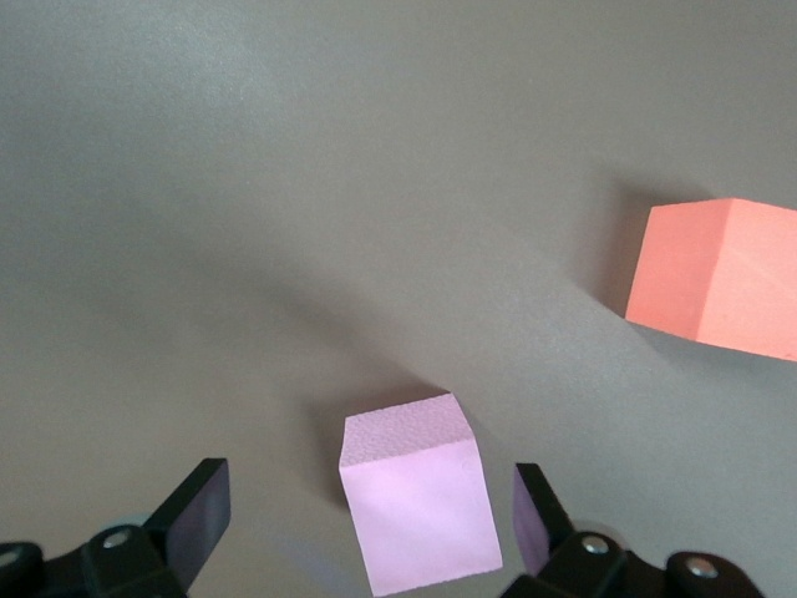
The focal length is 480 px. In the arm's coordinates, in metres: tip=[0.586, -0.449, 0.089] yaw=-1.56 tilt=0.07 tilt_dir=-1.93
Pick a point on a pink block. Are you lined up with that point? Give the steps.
Pink block: pixel (411, 464)
Spot straight below the gripper: (371, 401)
Gap right in the picture ≈ 0.016 m
Gap up in the picture ≈ -0.009 m
Picture right, in the arm's axes = (cos(yaw), sin(yaw)) = (cos(-1.56), sin(-1.56)) = (0.011, -1.000)
Picture up, in the arm's axes = (-sin(yaw), cos(yaw)) = (1.000, 0.011)
Move = gap right · picture right + gap up · picture up = 0.016 · (0.011, -1.000) + (-0.009) · (1.000, 0.011) = (-0.009, -0.016) m
Target = tip + move = (0.586, -0.449) + (-0.009, -0.016) = (0.577, -0.465) m
Distance to move = √((-0.009)² + (-0.016)²) = 0.018 m
Lined up (within 0.02 m)? 0.018 < 0.02, so yes
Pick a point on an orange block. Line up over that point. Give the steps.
Orange block: pixel (715, 280)
Spot straight below the gripper: (371, 401)
Gap right in the picture ≈ 0.146 m
Gap up in the picture ≈ 0.064 m
Picture right, in the arm's axes = (cos(yaw), sin(yaw)) = (cos(-1.56), sin(-1.56)) = (0.011, -1.000)
Picture up, in the arm's axes = (-sin(yaw), cos(yaw)) = (1.000, 0.011)
Move = gap right · picture right + gap up · picture up = 0.146 · (0.011, -1.000) + 0.064 · (1.000, 0.011) = (0.066, -0.145) m
Target = tip + move = (0.586, -0.449) + (0.066, -0.145) = (0.652, -0.594) m
Distance to move = √(0.066² + (-0.145)²) = 0.159 m
Already lined up (within 0.02 m)? 0.159 ≥ 0.02, so no
